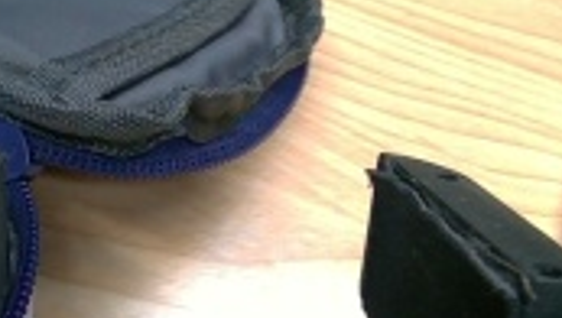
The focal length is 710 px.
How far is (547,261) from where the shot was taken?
8.0 centimetres

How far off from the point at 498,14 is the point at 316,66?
6.0 centimetres

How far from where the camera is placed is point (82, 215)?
0.472 ft

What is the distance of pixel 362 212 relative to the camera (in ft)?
0.54

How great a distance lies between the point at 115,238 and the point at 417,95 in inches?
3.43

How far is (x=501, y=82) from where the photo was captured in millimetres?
199

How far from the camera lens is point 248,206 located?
0.16 meters

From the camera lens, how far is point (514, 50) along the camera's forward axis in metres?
0.21

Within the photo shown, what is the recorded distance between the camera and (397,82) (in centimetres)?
18.9

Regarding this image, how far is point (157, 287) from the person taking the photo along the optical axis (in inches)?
5.53

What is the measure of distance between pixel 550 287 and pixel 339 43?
4.85 inches

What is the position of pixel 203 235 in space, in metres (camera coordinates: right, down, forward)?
(-0.017, 0.016, 0.150)

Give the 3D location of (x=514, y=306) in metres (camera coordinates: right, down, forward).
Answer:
(0.023, 0.015, 0.077)

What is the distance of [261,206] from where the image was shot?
15.8cm

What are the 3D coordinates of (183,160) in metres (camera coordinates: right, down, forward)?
(-0.021, 0.000, 0.149)
